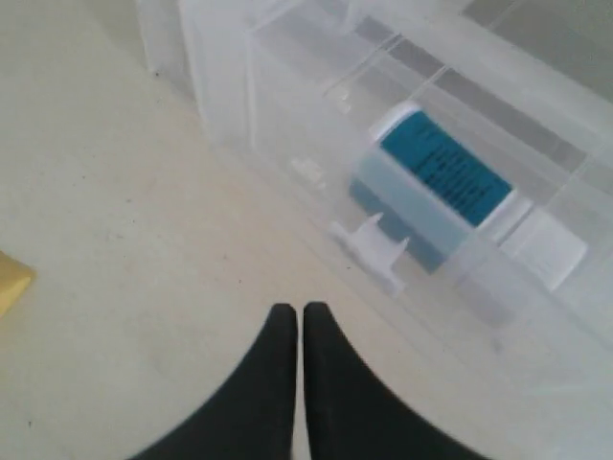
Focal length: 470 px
Question: Say whether the spot at pixel (437,320) is located less than 70 cm from the camera that shot this. (Y/N)
Answer: Y

Question: What's the distance to the spot at pixel (201,446) from the camera position, in cm? Tell me briefly.
Answer: Around 6.1 cm.

Question: Check the photo: how much farther is the spot at pixel (574,65) than the spot at pixel (309,379), in cm? Answer in a sentence.
Answer: I'd say 38.1 cm.

Question: Tell me the distance between the camera and the spot at pixel (373,417). In cm, please. Answer in a sentence.
Answer: The camera is 6.9 cm from the spot at pixel (373,417).

Question: Give me the range from the camera to the spot at pixel (125,129). In cm, please. Answer in a sentence.
Answer: The depth is 36.9 cm.

Question: i need the depth for the spot at pixel (35,284)
In cm, please. Tell me briefly.
Answer: Close to 30.1 cm.

Question: Estimate the real-world distance between the spot at pixel (373,417) and the spot at pixel (437,320). In cm, please. Tell me briefly.
Answer: Close to 26.6 cm.

